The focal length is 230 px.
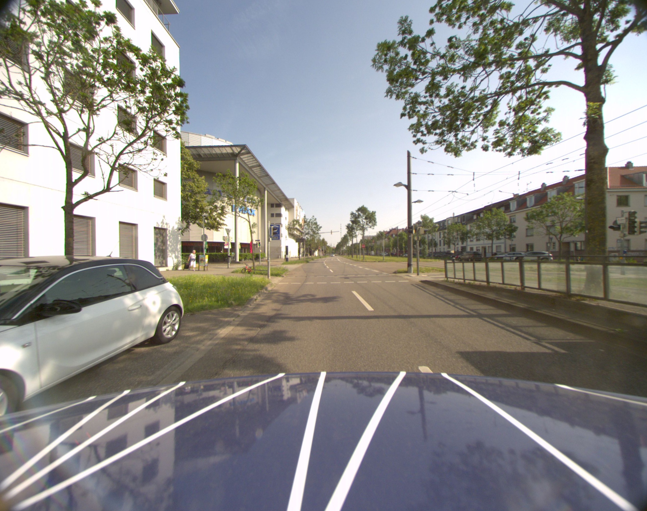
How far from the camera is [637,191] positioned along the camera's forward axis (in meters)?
31.9

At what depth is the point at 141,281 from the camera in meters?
3.73

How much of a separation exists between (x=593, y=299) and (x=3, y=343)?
29.2 ft

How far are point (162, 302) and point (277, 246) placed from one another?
65805mm

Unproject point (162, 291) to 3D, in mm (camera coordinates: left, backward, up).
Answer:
(2831, -4133, -632)

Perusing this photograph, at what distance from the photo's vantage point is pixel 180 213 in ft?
63.7

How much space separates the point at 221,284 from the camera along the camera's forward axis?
32.8ft

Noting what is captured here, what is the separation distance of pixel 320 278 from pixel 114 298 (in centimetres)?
1298

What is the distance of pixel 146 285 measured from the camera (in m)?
3.75

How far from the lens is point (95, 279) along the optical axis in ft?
9.73

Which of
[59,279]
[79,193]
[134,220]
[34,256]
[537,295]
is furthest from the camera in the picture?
[134,220]

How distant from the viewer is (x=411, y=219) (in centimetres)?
1606

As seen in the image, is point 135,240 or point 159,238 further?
point 159,238

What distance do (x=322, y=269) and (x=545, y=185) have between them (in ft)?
167

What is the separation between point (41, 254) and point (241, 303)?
10133 millimetres

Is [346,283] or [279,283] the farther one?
[279,283]

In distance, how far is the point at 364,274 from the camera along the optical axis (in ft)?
58.8

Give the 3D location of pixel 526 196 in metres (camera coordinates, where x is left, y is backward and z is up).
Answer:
(-43.07, -49.76, 12.55)

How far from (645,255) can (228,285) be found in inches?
2080

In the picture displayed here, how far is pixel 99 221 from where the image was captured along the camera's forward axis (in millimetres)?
12696

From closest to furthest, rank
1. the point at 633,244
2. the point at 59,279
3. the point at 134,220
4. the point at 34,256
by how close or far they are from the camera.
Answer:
the point at 59,279 → the point at 34,256 → the point at 134,220 → the point at 633,244

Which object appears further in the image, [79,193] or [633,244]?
[633,244]

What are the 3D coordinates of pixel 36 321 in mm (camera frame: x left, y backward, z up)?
(2850, -2339, -658)
